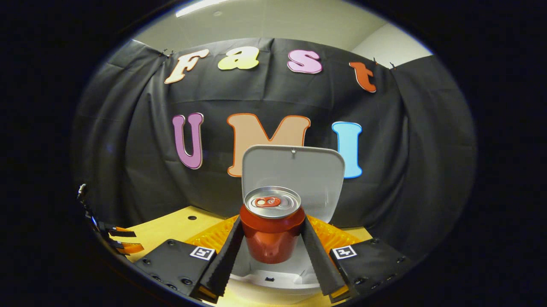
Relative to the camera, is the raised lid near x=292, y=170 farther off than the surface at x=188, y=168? Nope
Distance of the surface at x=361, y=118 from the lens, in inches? Roughly 21.9 inches from the viewpoint.
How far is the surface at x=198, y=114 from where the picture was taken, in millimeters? The depth is 458 millimeters.
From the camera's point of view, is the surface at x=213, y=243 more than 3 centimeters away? Yep
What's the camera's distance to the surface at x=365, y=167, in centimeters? 55.3 centimeters, roughly.
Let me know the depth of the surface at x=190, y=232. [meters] Somewhere near 0.494 meters.
